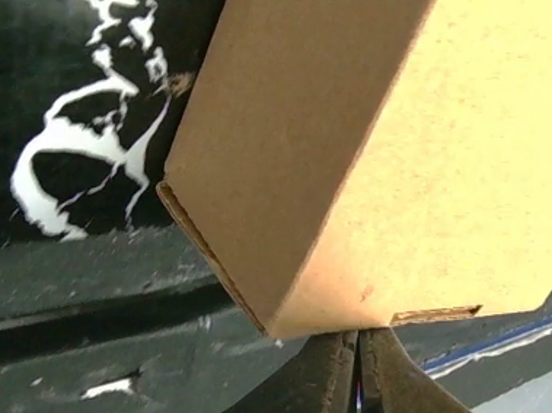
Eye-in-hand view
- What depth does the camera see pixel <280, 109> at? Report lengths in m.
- 0.108 metres
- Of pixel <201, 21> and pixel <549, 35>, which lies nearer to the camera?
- Pixel <549, 35>
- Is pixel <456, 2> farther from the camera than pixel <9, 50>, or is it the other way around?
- Pixel <9, 50>
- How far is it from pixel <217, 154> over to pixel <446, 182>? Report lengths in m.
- 0.044 metres
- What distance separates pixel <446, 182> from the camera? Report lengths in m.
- 0.107 metres
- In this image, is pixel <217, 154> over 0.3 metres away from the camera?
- No
